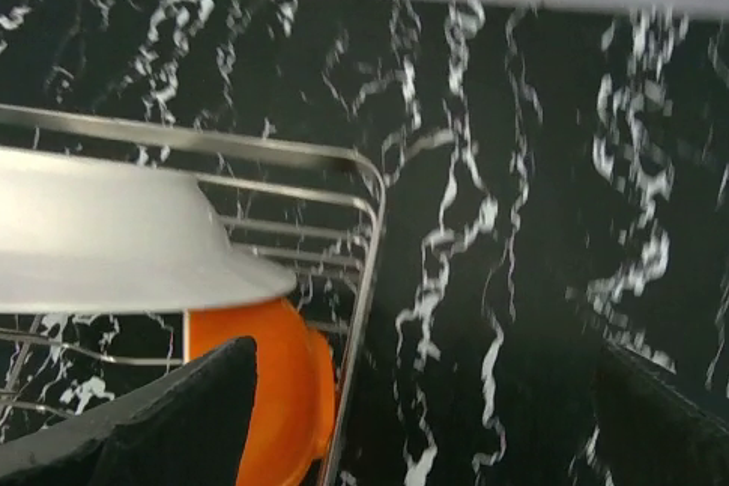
Q1. Assuming the gripper does not move, does the orange bowl at <293, 411> need to slide leftward to line up with it?
A1. No

Q2. With respect to the dish rack at <304, 205>, where is the orange bowl at <293, 411> in depth from the camera: closer or farther?
A2. Closer

Q3. The dish rack at <304, 205> stays still: does the gripper need to go right to line up with it?
A3. No

Q4. Which way, up or down in the image, would the orange bowl at <293, 411> have to slide to end up at the dish rack at <304, 205>?
A4. Up

